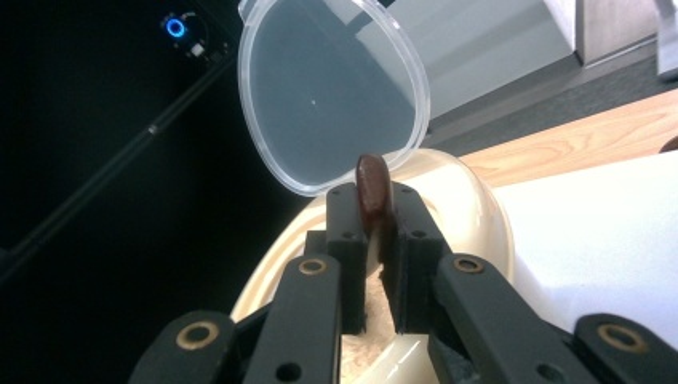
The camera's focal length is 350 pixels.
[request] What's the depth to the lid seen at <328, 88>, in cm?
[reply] approximately 21.7 cm
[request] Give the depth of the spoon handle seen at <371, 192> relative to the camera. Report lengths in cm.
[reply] approximately 8.9 cm
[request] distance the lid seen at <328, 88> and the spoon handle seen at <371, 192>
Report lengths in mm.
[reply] approximately 144 mm
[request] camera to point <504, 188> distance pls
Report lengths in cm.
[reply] approximately 36.7 cm
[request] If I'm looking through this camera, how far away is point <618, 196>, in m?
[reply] approximately 0.268 m
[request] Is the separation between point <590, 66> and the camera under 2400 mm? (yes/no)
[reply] yes
